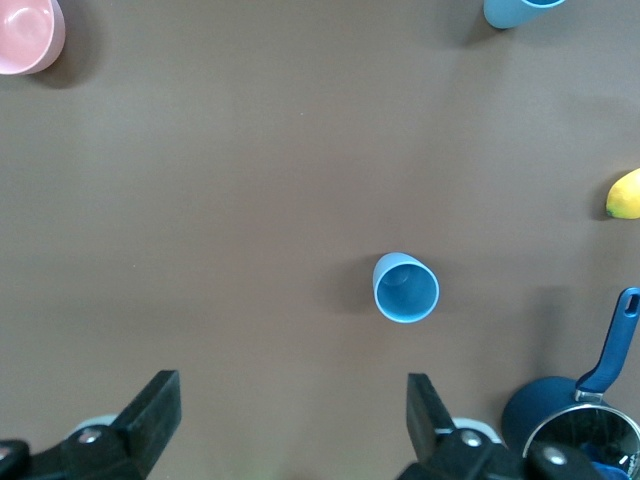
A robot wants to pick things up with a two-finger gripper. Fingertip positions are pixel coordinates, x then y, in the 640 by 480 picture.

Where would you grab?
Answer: [[372, 303], [434, 269]]

